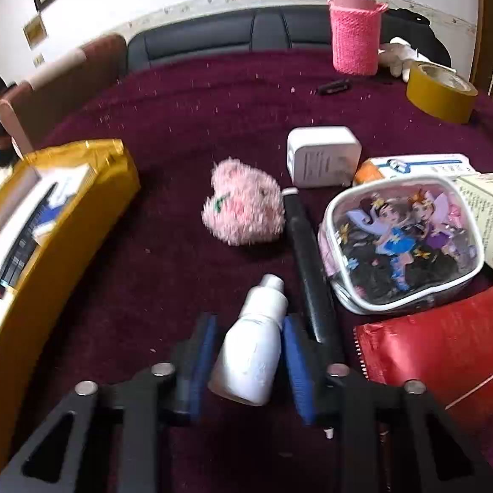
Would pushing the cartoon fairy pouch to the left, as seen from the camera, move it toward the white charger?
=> yes
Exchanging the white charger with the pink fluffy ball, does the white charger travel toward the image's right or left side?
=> left
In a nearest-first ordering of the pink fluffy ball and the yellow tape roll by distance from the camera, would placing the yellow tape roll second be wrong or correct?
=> correct
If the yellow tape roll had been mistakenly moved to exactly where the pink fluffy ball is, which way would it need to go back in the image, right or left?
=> right
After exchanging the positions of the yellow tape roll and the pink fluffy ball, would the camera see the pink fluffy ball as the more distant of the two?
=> yes
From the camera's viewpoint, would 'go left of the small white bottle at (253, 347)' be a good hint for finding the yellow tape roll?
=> no
